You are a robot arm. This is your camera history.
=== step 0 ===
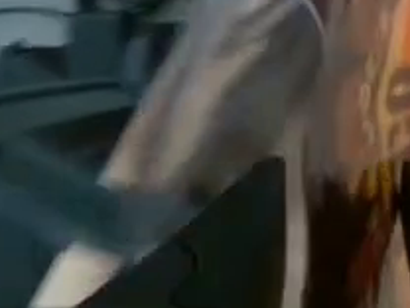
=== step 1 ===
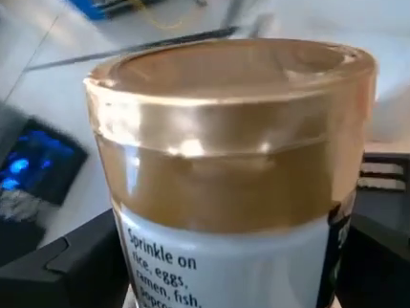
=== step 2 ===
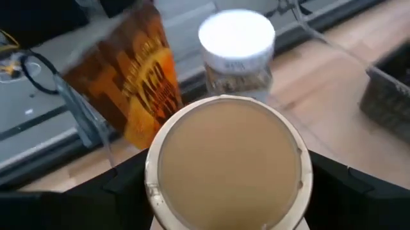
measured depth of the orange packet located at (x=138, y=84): 0.130 m
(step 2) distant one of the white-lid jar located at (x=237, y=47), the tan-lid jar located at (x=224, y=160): The white-lid jar
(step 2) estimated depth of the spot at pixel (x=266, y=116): 0.080 m
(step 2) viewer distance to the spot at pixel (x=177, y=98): 0.175 m
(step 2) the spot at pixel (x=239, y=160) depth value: 0.074 m
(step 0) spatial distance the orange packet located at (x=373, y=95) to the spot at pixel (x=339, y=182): 0.013 m
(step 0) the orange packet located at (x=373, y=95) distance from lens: 0.086 m
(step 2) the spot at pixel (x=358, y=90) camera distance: 0.224 m
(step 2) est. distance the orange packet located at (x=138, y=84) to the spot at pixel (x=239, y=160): 0.087 m
